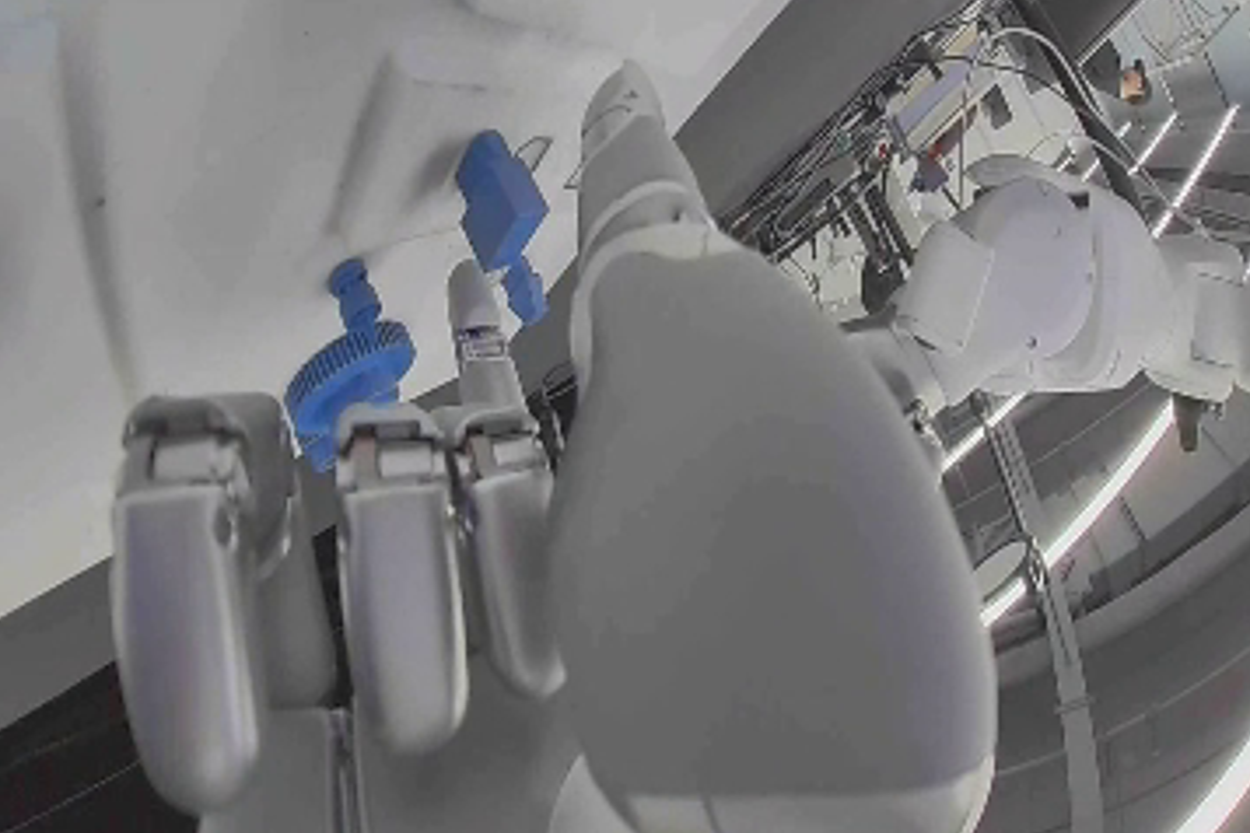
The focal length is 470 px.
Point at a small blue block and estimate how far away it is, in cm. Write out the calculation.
Location: (505, 204)
Edges: (470, 150), (520, 250)
Span in pixels = sqrt((520 - 470)^2 + (250 - 150)^2) = 112 px
Physical span ≈ 2.8 cm
Distance = focal length * physical span / span in pixels = 470 * 2.8 / 112 = 11.8 cm
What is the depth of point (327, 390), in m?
0.169
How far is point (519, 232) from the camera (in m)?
0.120
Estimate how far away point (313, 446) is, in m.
0.200
